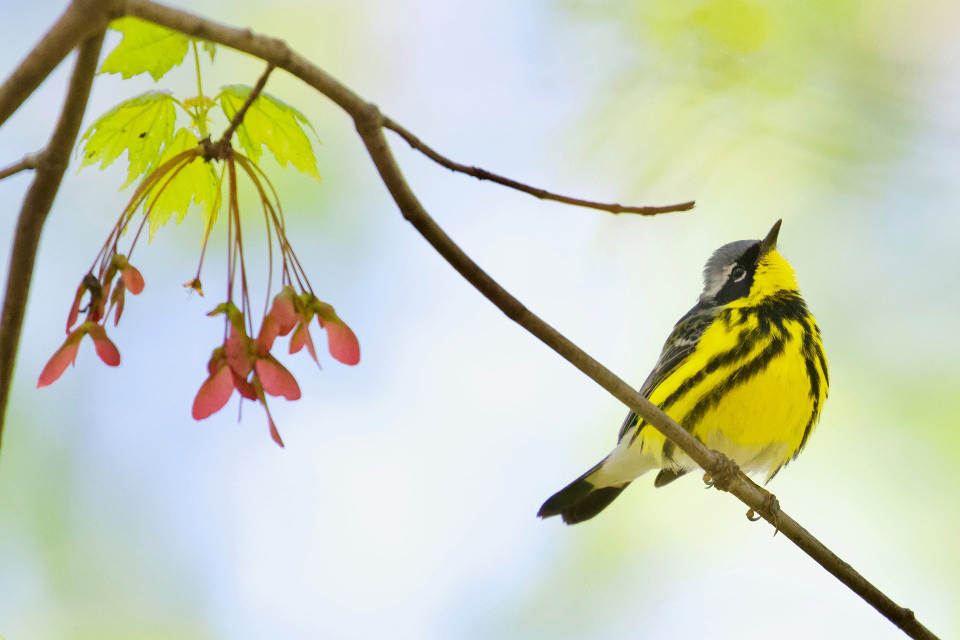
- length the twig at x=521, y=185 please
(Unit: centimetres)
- Approximately 8 cm
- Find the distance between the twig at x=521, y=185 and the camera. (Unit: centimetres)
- Approximately 35 cm
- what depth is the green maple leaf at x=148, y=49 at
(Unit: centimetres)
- Approximately 39 cm
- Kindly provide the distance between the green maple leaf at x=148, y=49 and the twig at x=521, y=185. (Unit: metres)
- Approximately 0.12 m
